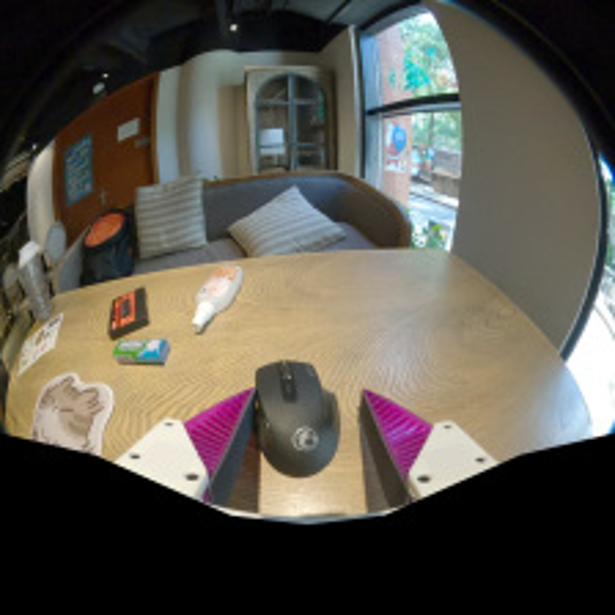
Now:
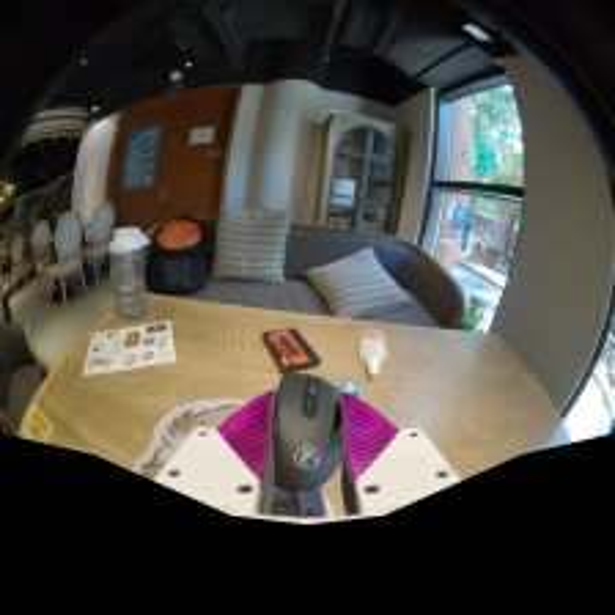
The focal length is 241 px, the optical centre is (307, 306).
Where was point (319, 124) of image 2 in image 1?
[240, 85]
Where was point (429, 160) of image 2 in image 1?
[357, 91]
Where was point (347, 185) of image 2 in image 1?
[274, 134]
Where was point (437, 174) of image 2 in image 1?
[368, 103]
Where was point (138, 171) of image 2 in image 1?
[78, 183]
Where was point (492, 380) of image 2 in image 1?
[428, 310]
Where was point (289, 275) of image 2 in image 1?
[212, 236]
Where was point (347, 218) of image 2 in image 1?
[281, 166]
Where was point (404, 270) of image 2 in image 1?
[338, 202]
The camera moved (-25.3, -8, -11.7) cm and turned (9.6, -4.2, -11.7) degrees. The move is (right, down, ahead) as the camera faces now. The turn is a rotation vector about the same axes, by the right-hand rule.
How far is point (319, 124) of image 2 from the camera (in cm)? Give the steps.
Match in image 1: (240, 85)
Lens distortion: too large to triangulate
Estimated depth ≈ 200.1 cm
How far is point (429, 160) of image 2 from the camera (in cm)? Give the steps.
Match in image 1: (357, 91)
Lens distortion: too large to triangulate
Estimated depth ≈ 159.1 cm
